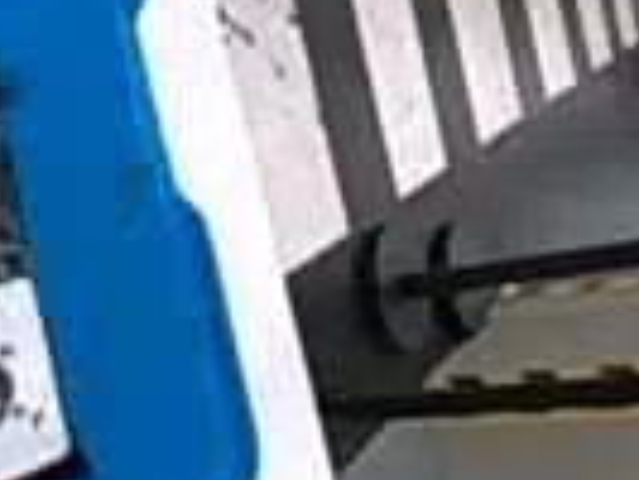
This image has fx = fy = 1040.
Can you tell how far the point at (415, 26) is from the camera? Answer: Close to 3.006 m.
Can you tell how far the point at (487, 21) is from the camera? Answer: Close to 3.651 m.
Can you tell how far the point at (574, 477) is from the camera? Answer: Close to 2.539 m.
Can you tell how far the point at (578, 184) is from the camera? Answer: Close to 4.460 m.
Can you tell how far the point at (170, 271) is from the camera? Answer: Close to 0.406 m.
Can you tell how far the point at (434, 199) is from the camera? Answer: Close to 2.965 m.
